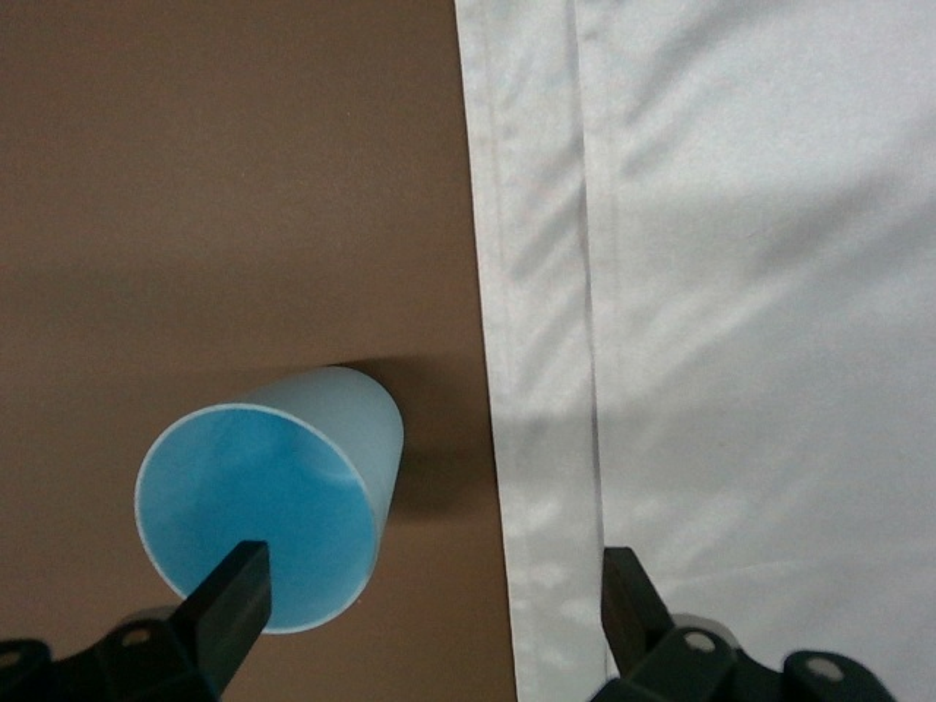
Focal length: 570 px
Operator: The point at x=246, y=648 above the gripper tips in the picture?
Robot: no
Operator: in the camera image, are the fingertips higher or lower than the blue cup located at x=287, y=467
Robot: lower
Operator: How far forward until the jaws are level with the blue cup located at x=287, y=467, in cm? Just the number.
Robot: 8.4
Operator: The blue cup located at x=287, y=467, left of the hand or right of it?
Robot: left
